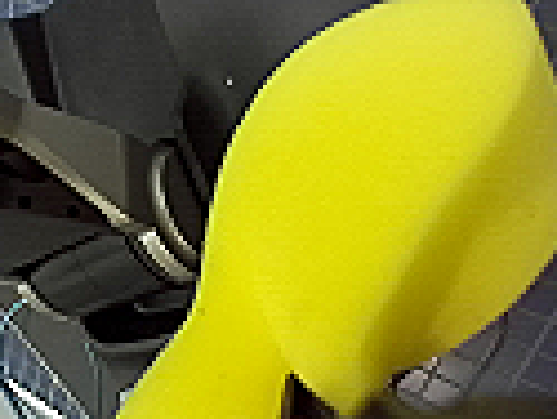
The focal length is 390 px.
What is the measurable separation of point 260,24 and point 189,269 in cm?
21.7

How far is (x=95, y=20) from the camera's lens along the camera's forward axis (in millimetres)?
450

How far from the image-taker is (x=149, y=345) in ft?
1.24

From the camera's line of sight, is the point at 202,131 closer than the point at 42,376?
Yes

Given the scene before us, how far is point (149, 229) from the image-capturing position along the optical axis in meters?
0.29

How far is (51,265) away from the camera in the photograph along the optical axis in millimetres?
314

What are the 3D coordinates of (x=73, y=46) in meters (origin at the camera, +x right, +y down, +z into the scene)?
(-0.252, -0.200, 0.465)

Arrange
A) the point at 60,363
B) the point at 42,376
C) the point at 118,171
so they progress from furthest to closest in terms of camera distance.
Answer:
the point at 42,376 > the point at 60,363 > the point at 118,171

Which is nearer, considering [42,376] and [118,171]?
[118,171]

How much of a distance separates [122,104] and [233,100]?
0.17 m

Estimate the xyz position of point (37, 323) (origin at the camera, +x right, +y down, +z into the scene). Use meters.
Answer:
(-0.298, 0.141, 0.463)

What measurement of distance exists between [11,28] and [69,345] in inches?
15.16

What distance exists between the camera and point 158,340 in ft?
1.23

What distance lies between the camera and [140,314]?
0.44 metres

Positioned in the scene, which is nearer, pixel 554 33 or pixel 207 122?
pixel 207 122

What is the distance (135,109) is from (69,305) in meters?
0.22

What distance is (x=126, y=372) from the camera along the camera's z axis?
0.42 m

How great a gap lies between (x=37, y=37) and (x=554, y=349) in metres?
0.82

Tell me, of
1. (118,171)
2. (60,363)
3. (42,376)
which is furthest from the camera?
(42,376)

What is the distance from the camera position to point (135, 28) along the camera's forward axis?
429mm

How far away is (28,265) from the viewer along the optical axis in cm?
31.9

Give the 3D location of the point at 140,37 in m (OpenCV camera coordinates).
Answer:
(-0.154, -0.192, 0.427)
